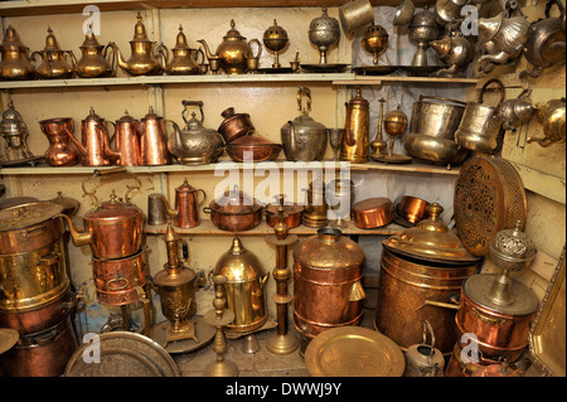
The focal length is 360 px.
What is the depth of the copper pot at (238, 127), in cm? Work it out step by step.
Endpoints: (217, 131), (250, 116)
Real size ≈ 24.1 cm
Size in the image = √((250 - 217)² + (131 - 116)²) = 36 px
Distance from the camera = focal length · real size / size in the image = 360 · 24.1 / 36 = 241.0 cm
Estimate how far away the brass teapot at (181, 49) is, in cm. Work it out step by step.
Endpoints: (180, 24), (180, 75)
Real size ≈ 32.4 cm
Size in the image = 75 - 24 = 51 px
Distance from the camera = focal length · real size / size in the image = 360 · 32.4 / 51 = 228.7 cm
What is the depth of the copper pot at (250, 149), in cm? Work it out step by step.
Endpoints: (225, 147), (281, 146)
Real size ≈ 35.4 cm
Size in the image = √((281 - 225)² + (147 - 146)²) = 56 px
Distance from the camera = focal length · real size / size in the image = 360 · 35.4 / 56 = 227.6 cm
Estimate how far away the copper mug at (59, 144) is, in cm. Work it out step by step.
Endpoints: (56, 117), (63, 166)
Real size ≈ 32.2 cm
Size in the image = √((63 - 56)² + (166 - 117)²) = 49 px
Distance from the camera = focal length · real size / size in the image = 360 · 32.2 / 49 = 236.6 cm
